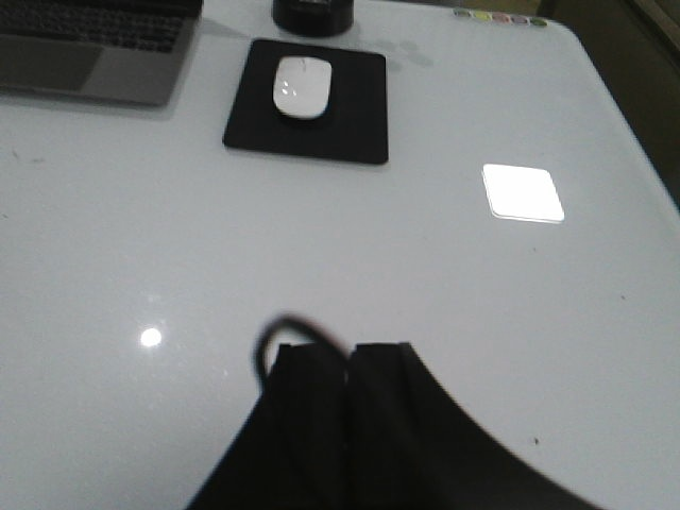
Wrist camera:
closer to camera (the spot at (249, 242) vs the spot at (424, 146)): The spot at (249, 242).
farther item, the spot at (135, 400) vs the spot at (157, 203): The spot at (157, 203).
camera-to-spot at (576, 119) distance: 613 mm.
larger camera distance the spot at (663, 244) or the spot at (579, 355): The spot at (663, 244).
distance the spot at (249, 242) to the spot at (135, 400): 151 mm.
